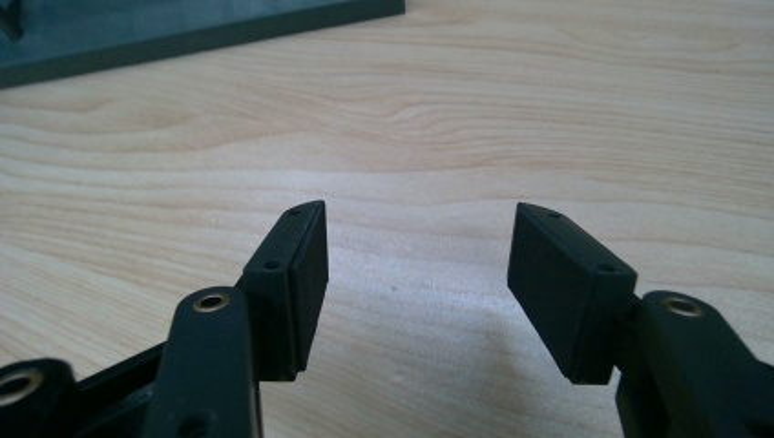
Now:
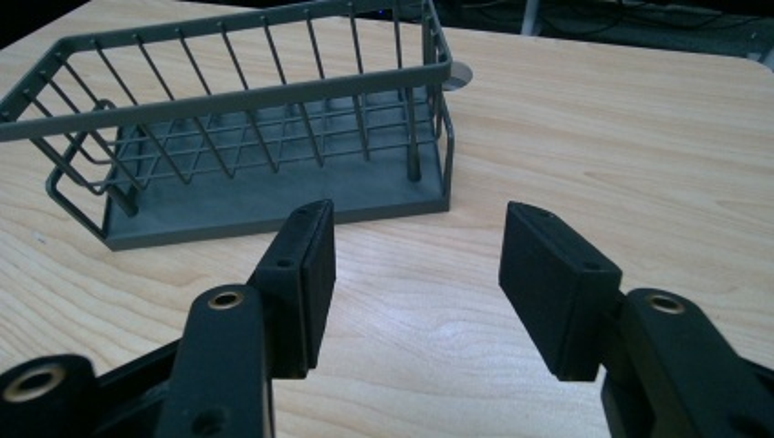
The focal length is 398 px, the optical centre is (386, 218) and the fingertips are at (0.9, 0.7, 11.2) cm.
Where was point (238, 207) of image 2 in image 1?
[152, 21]
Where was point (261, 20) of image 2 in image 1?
out of view
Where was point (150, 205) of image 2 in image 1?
[39, 24]
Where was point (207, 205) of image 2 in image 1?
[111, 20]
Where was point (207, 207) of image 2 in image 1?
[112, 23]
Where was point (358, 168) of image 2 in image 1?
out of view
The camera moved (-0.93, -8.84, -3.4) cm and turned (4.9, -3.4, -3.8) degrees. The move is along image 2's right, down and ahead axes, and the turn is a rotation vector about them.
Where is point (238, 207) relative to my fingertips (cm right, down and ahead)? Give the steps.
Same point in image 1: (152, 21)
Lens distortion: small
Without the rotation = (152, 21) rotated by (-4.9, 3.4, 3.8) degrees = (202, 54)
Shift in y = 54 - 207 = -153 px
Pixels from centre = 54 - 218 = -164 px
Depth = (focal length × move down - pixels from centre × move ahead) / shift = (398 × (-8.84) - (-164) × (-3.4)) / (-153) = (-3518.32 - 557.6) / (-153) = -4075.92 / (-153) = 26.6 cm
Right of the camera = (x - centre x) × depth / focal length = (238 - 386) × 26.6 / 398 = -9.9 cm
Down from the camera = (y - centre y) × depth / focal length = (207 - 218) × 26.6 / 398 = -0.7 cm
From the fingertips = (right, down, depth) - fingertips = (-9.9, -0.7, 26.6) - (0.9, 0.7, 11.2) = (-10.8, -1.4, 15.4) cm
Between the fingers? no
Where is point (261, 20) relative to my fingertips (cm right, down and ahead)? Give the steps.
Same point in image 1: out of view, so can't triangulate
Depth ≈ 24.4 cm
Right of the camera = (x - centre x) × depth / focal length = (261 - 386) × 24.4 / 398 = -7.7 cm
Down from the camera = (y - centre y) × depth / focal length = (20 - 218) × 24.4 / 398 = -12.1 cm
From the fingertips = (right, down, depth) - fingertips = (-7.7, -12.1, 24.4) - (0.9, 0.7, 11.2) = (-8.6, -12.8, 13.2) cm
Between the fingers? no
